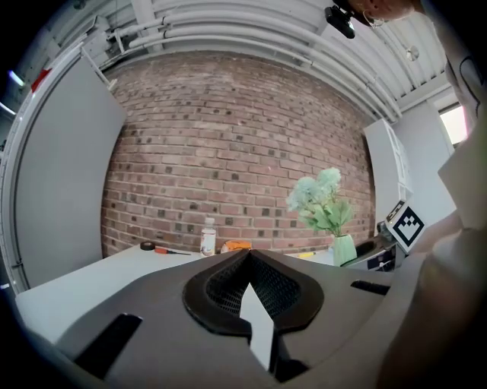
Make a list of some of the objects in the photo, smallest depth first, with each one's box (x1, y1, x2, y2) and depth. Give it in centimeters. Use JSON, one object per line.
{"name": "green vase", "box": [333, 235, 357, 267], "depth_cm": 18.6}
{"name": "black tape roll", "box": [140, 242, 155, 251], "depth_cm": 39.6}
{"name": "clear plastic bottle", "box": [200, 218, 216, 257], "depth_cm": 45.3}
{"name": "yellow object", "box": [221, 240, 252, 254], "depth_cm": 49.0}

